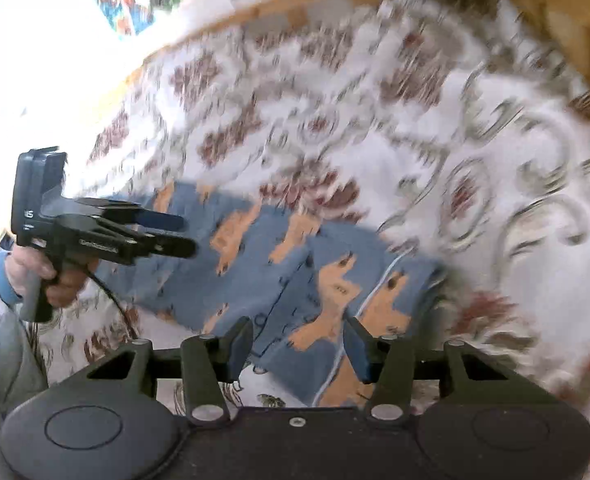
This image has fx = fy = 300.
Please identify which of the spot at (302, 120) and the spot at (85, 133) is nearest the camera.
The spot at (302, 120), by the look of it.
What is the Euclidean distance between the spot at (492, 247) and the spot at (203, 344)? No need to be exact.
About 174 millimeters, straight-line.
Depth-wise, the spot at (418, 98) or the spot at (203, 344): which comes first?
It's the spot at (203, 344).
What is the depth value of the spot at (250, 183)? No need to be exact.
Close to 413 millimeters.
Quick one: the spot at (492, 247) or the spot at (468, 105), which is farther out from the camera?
Probably the spot at (468, 105).
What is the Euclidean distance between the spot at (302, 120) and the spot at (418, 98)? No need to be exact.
198 millimeters or so.
